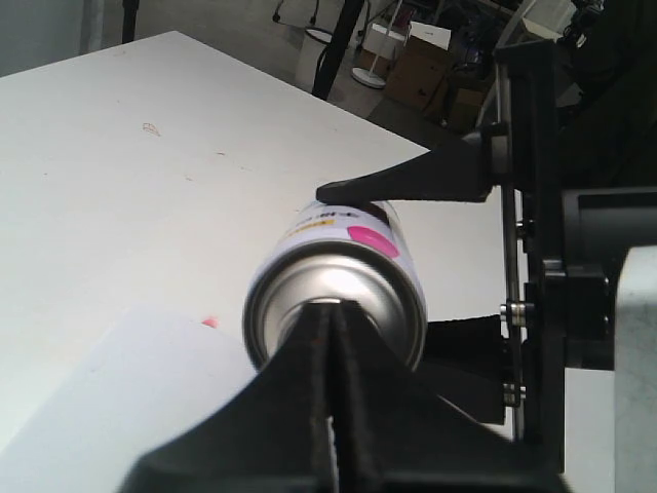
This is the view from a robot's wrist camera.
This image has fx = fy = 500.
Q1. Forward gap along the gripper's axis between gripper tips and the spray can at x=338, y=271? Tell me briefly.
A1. 0.024m more.

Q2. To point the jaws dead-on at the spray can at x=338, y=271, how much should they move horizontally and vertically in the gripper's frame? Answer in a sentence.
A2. Move 0.001m right and 0.011m up to align with the spray can at x=338, y=271.

